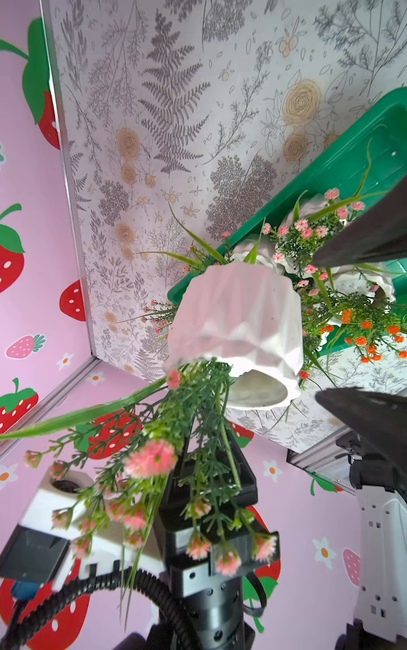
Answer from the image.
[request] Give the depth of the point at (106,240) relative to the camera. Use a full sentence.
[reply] The point at (106,240) sits 49.5 cm from the camera.
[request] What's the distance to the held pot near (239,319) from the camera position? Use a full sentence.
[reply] The camera depth at the held pot near (239,319) is 12.9 cm.
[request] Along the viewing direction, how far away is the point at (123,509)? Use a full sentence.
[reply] The distance between the lens and the point at (123,509) is 10.4 cm.
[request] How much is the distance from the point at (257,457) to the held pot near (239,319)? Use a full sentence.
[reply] The real-world distance between the point at (257,457) and the held pot near (239,319) is approximately 77.2 cm.
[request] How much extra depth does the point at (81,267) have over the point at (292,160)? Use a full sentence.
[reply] Along the viewing axis, the point at (81,267) lies beyond the point at (292,160) by 26.8 cm.
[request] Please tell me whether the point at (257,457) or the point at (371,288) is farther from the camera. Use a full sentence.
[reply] Between the point at (371,288) and the point at (257,457), the one that lies farther from the camera is the point at (257,457).
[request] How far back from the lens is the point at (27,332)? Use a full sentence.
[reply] Seen from the camera, the point at (27,332) lies at a depth of 55.6 cm.
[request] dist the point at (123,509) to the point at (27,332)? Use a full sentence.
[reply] The 3D distance between the point at (123,509) and the point at (27,332) comes to 58.2 cm.
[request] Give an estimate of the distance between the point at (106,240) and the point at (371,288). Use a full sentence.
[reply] As the crow flies, the point at (106,240) to the point at (371,288) is 46.3 cm.
